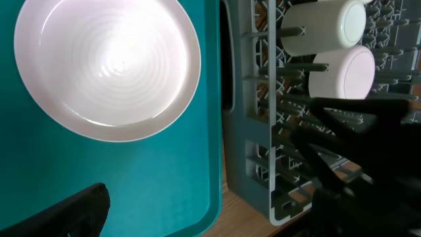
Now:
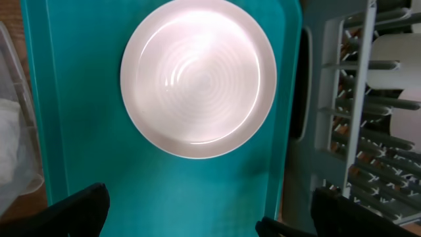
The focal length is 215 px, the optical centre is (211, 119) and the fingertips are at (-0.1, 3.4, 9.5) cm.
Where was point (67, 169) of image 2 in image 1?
out of view
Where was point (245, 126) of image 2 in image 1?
[177, 102]
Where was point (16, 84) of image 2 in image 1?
out of view
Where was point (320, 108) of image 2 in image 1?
[244, 77]
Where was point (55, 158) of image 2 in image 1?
out of view
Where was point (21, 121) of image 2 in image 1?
out of view
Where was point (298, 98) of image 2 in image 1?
[226, 69]
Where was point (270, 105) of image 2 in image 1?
[197, 77]
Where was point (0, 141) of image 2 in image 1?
out of view
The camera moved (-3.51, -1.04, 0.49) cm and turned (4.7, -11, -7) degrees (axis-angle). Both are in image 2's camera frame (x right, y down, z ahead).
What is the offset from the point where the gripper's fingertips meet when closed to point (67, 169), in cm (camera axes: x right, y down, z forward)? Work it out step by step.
Same point in image 1: out of view, so can't triangulate
Depth ≈ 25.0 cm
Right of the camera ≈ -17.0 cm
Down from the camera ≈ 5.9 cm
Offset = (right, down, depth) − fingertips = (-17.0, 5.9, 25.0) − (-0.1, 3.4, 9.5) = (-16.9, 2.5, 15.5) cm
Would closing now pinch that exact spot? no
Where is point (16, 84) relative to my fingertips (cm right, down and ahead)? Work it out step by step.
Same point in image 1: out of view, so can't triangulate
Depth ≈ 21.3 cm
Right of the camera ≈ -19.6 cm
Down from the camera ≈ -3.5 cm
Offset = (right, down, depth) − fingertips = (-19.6, -3.5, 21.3) − (-0.1, 3.4, 9.5) = (-19.5, -6.9, 11.8) cm
Would closing now pinch that exact spot? no
